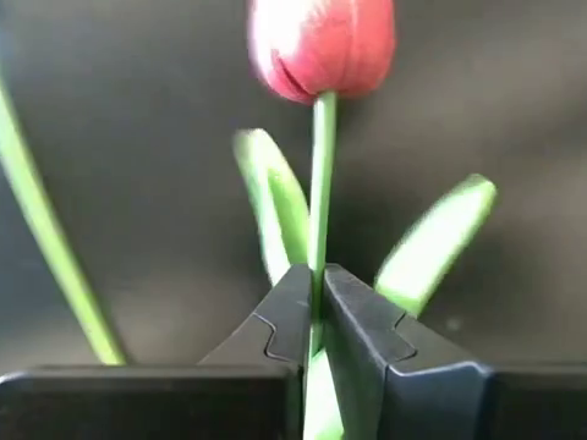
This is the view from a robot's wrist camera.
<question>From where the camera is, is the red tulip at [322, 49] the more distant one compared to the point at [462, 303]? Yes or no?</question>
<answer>No.</answer>
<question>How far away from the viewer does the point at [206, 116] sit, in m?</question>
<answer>Roughly 0.140 meters from the viewpoint.</answer>
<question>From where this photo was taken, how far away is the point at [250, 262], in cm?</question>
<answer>I'd estimate 14.3 centimeters.</answer>
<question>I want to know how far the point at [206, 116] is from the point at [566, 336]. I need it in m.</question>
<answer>Roughly 0.141 meters.</answer>
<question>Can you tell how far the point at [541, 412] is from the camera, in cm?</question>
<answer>Looks like 3.6 centimeters.</answer>
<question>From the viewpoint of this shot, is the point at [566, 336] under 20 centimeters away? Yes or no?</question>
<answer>Yes.</answer>
